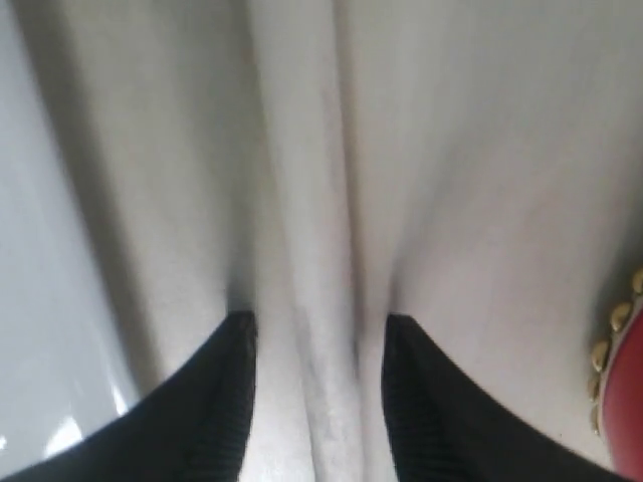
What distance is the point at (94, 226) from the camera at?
Estimated at 9.9 centimeters.
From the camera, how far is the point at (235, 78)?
I'd estimate 9.0 centimeters.
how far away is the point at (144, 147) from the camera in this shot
Roughly 9.3 centimeters.
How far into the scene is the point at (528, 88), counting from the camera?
Roughly 10.0 centimeters.
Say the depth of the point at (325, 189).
That's 10.4 centimeters.
